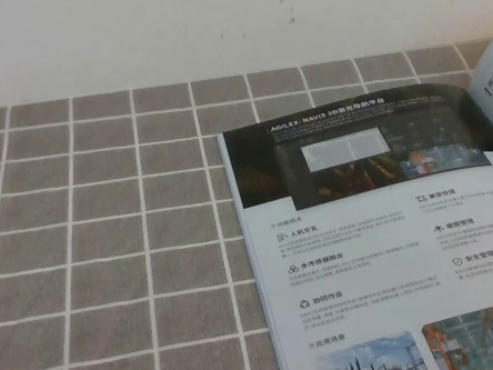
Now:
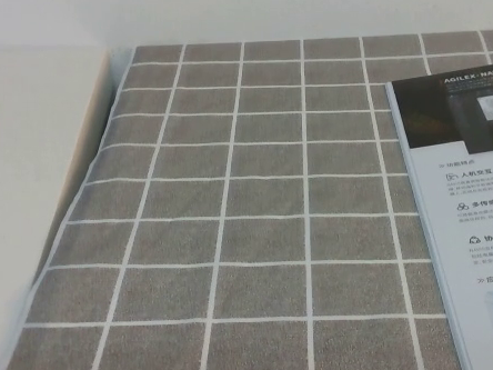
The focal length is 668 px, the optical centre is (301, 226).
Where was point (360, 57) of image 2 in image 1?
[190, 106]
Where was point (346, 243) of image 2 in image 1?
[190, 324]
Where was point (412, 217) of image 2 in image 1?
[249, 284]
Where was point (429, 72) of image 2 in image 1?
[257, 119]
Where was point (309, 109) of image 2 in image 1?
[145, 172]
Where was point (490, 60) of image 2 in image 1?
[312, 100]
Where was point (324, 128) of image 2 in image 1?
[162, 193]
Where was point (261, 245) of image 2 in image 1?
[109, 337]
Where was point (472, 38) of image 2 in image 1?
[294, 76]
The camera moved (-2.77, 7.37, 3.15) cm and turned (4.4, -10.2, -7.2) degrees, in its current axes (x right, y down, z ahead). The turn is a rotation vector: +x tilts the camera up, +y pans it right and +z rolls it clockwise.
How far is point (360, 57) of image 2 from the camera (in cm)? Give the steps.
Match in image 1: (190, 106)
Lens distortion: small
Without the rotation = (190, 106) rotated by (-4.4, 10.2, 7.2) degrees = (323, 154)
Parallax in y = 154 − 57 = 97 px
Pixels from centre = 154 − 226 = -72 px
Depth = (focal length × move down − pixels from centre × move ahead) / parallax = (668 × 7.37 − (-72) × 3.15) / 97 = (4923.16 − (-226.8)) / 97 = 5149.96 / 97 = 53.1 cm
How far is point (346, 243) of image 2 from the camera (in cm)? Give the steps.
Match in image 1: (190, 324)
Lens distortion: small
Without the rotation = (190, 324) rotated by (-4.4, 10.2, 7.2) degrees = (294, 368)
Parallax in y = 368 − 243 = 125 px
Pixels from centre = 368 − 226 = 142 px
Depth = (focal length × move down − pixels from centre × move ahead) / parallax = (668 × 7.37 − 142 × 3.15) / 125 = (4923.16 − 447.3) / 125 = 4475.86 / 125 = 35.8 cm
